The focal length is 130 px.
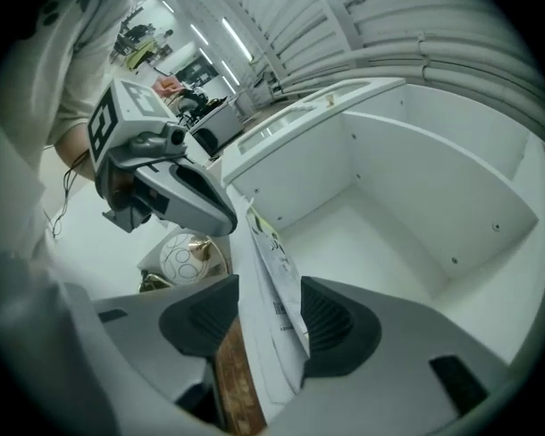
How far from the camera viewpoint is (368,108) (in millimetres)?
242

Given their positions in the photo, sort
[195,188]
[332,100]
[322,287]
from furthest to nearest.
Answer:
1. [332,100]
2. [195,188]
3. [322,287]

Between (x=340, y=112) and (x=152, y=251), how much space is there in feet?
2.140

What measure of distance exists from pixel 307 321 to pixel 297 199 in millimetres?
322

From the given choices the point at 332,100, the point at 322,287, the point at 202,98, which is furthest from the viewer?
the point at 202,98

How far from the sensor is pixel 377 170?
0.846 ft

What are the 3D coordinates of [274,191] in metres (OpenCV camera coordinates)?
(0.006, -0.066, 0.334)

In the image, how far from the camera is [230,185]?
27.7 centimetres

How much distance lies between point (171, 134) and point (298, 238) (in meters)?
0.379

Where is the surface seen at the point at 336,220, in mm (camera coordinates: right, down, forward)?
(184, 7, 370)

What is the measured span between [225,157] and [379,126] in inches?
15.35

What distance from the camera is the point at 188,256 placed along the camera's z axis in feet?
0.861

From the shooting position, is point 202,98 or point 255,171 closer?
point 255,171

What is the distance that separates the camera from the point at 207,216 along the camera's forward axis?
0.104 metres

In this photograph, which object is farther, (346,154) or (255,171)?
(346,154)

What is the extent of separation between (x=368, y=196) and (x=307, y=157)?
0.222 meters

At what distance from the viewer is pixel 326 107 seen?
24.5cm

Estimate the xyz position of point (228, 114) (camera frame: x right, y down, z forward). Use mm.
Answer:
(-730, -1712, 1834)

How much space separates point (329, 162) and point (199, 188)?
1.025 feet

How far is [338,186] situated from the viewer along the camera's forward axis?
1.273 feet

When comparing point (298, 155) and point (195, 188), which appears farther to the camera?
point (298, 155)

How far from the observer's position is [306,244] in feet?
1.245

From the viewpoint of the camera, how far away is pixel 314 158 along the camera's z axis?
30.3cm
